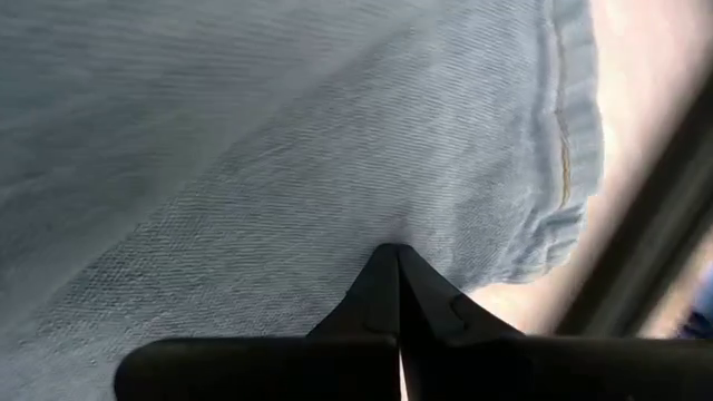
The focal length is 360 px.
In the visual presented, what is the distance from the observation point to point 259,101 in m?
0.084

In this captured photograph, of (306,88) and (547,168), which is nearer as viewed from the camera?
(306,88)

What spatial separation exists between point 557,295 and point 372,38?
0.472 ft

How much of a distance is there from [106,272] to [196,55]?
0.052 m

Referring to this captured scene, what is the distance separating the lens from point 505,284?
0.144 metres

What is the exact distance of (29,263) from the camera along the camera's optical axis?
0.234 feet

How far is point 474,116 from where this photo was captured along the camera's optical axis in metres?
0.112

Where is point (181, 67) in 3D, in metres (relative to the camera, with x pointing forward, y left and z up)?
(0.075, 0.037, 0.028)

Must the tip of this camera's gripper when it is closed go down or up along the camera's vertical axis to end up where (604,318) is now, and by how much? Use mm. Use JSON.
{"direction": "down", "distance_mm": 42}

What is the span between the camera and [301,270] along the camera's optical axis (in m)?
0.101

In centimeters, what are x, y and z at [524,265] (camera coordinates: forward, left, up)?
(14.3, -6.5, -2.5)

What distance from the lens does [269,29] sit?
0.080 metres

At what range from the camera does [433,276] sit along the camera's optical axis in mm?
82

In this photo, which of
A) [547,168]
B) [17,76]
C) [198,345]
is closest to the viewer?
[198,345]

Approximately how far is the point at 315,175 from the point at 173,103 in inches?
1.44

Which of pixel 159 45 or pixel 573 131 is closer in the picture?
pixel 159 45

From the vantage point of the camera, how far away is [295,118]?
8.9 cm

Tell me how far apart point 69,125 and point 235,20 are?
0.039 m

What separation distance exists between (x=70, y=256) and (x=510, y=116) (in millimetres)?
125

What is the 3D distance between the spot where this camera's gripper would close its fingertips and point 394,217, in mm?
14

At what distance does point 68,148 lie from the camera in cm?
7.0

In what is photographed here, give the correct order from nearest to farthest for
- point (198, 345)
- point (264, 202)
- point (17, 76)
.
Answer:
point (198, 345) → point (17, 76) → point (264, 202)

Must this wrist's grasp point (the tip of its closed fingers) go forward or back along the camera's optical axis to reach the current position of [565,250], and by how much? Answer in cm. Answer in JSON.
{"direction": "forward", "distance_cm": 3.8}

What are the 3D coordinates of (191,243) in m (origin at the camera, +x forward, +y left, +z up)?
(0.086, 0.040, -0.010)

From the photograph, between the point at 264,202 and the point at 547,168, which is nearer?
the point at 264,202

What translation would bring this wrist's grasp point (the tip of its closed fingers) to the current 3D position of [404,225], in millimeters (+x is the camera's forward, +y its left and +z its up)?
(3, -3, 11)
